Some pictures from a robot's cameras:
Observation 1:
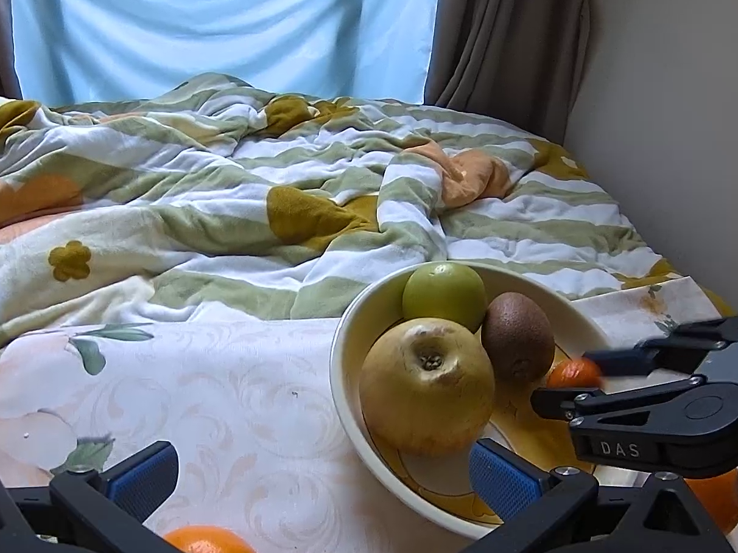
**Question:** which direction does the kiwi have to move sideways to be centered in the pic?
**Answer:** left

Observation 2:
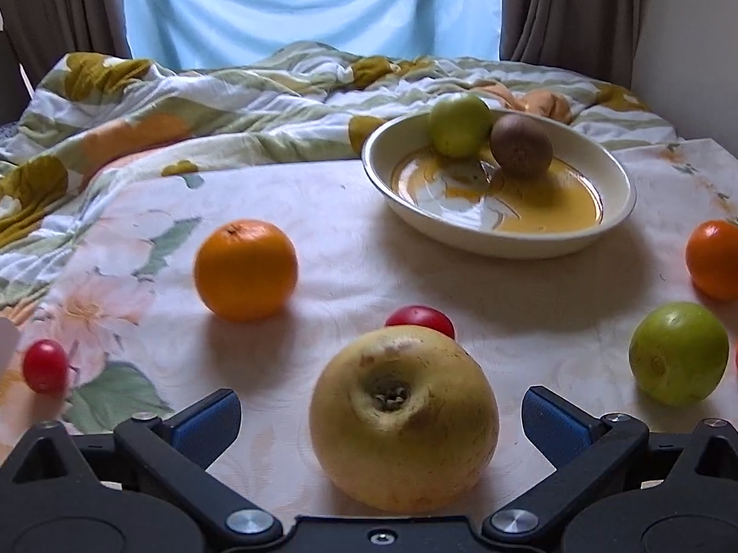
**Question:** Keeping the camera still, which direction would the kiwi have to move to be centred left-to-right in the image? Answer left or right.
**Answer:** left

